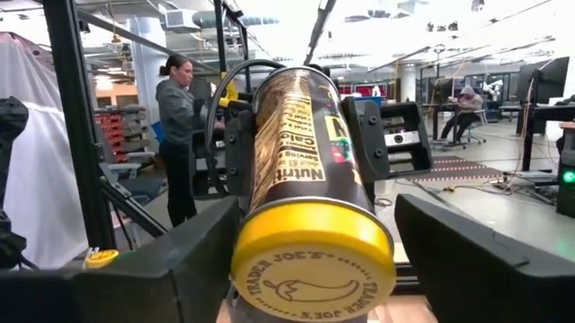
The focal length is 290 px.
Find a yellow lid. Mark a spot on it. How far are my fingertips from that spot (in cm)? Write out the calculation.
Where the fingertips would meet: pixel (314, 208), depth: about 10.9 cm
Yellow lid: pixel (314, 268), depth: about 8.1 cm
Ahead = object depth - fingertip depth = 8.1 - 10.9 = -2.8 cm
Right of the fingertips: about -0.2 cm
Down from the fingertips: about 1.2 cm
Total distance = sqrt(ahead^2 + right^2 + down^2) = sqrt((-2.8)^2 + (-0.2)^2 + 1.2^2) = 3.1 cm
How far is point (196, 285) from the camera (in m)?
0.071
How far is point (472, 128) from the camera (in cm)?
520.7
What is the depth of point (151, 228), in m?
0.543
